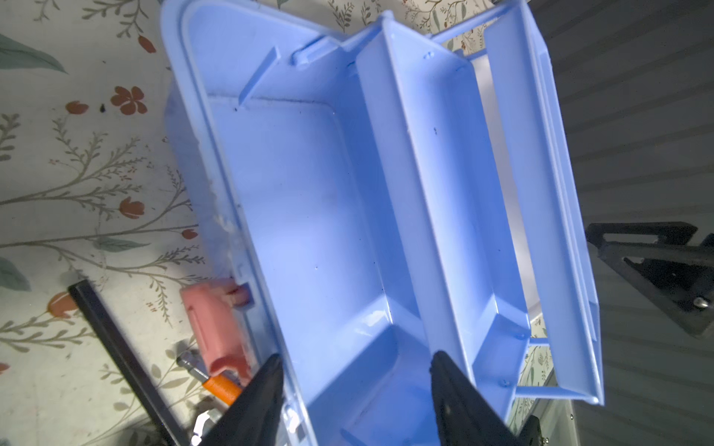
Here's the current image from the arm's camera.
Q1. Give me the difference in range between the point at x=285, y=142 and the point at x=419, y=243, the first being farther. [centimeters] Use a full sentence.
A1. The point at x=285, y=142 sits deeper in the scene than the point at x=419, y=243, by 3.3 cm.

Q2. What's the depth to the point at x=132, y=87? [centimeters] Use a full sentence.
A2. Measured from the camera, the point at x=132, y=87 is 15.1 cm away.

Q3. how far away is the point at x=542, y=245 from the camera in this shot
[centimeters] Use a full sentence.
A3. The camera sees the point at x=542, y=245 at a depth of 16.3 cm.

Q4. nearer the camera? the point at x=132, y=172 or the point at x=494, y=333
Use a full sentence.
A4. Checking the point at x=132, y=172 against the point at x=494, y=333, the one with less depth is the point at x=132, y=172.

Q5. Need depth of the point at x=67, y=126 from the camera. [centimeters] Use a full sentence.
A5. Relative to the camera, the point at x=67, y=126 sits at a depth of 13.3 cm.

